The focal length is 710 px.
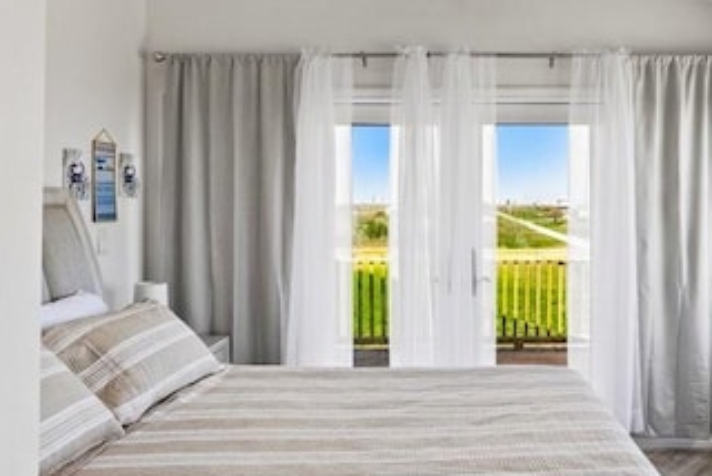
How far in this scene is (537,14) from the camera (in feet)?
12.0

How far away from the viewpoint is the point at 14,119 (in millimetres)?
1054

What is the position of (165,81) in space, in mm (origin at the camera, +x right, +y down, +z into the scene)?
(-994, -846, 3926)

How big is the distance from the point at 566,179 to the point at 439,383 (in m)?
1.63

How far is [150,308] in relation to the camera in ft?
9.49

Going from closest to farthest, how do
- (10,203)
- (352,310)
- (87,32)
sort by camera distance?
1. (10,203)
2. (87,32)
3. (352,310)

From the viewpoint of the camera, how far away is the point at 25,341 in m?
1.12

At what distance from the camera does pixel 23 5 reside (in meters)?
1.07

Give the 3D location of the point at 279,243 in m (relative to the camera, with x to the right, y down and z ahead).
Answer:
(-0.39, 0.02, 3.83)

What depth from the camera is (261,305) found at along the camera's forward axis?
12.8ft

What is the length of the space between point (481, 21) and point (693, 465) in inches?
101

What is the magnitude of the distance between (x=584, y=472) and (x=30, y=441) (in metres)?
1.23

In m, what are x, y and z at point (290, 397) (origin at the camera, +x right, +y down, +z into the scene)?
(-0.21, 0.55, 2.53)

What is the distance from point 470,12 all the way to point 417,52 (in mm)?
385

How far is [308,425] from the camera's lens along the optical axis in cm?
220

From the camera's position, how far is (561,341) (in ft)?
12.6

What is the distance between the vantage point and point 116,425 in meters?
2.20

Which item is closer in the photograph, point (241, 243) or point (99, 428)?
point (99, 428)

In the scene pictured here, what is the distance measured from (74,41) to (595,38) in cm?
253

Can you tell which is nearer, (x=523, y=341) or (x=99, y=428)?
(x=99, y=428)

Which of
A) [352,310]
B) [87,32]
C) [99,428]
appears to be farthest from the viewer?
[352,310]

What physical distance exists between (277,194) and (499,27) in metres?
1.49

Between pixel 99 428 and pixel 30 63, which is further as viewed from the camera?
pixel 99 428
